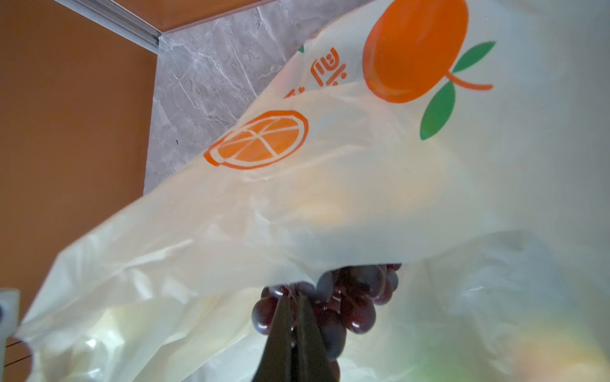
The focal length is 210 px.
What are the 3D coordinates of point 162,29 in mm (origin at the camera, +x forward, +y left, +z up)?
(533, 336, 363)

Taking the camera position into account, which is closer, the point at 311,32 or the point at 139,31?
the point at 311,32

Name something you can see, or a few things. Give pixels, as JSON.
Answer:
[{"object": "plastic bag", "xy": [329, 204]}]

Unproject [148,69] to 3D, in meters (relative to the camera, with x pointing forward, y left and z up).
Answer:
(0.561, 0.391, 0.282)

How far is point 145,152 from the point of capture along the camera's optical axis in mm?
581

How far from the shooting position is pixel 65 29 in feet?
1.407

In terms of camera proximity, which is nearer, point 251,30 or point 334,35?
point 334,35

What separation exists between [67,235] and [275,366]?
0.652 meters

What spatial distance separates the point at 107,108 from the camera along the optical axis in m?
0.501

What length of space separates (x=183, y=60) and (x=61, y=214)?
0.406 meters

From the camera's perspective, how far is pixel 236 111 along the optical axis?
1.266ft

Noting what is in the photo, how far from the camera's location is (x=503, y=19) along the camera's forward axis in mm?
97

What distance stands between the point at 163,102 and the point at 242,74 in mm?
242

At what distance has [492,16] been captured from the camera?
9.9 cm

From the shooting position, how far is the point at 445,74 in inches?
4.47

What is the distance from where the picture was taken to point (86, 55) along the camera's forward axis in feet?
1.509

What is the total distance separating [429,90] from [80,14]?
26.69 inches

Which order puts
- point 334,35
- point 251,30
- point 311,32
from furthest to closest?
point 251,30, point 311,32, point 334,35
